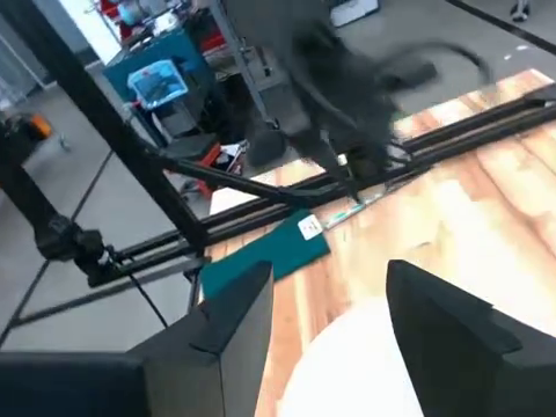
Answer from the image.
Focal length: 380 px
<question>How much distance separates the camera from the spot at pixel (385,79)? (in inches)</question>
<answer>Around 12.8 in.</answer>
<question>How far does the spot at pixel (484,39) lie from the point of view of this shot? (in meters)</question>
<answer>The spot at pixel (484,39) sits about 2.502 m away.</answer>
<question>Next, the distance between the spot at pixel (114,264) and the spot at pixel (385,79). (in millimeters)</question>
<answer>About 711 mm, straight-line.</answer>
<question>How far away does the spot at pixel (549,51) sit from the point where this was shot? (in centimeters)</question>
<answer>210.4 cm.</answer>
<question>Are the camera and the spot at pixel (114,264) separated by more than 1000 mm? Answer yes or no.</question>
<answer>No</answer>
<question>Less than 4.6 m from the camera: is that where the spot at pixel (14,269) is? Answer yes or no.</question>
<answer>Yes</answer>
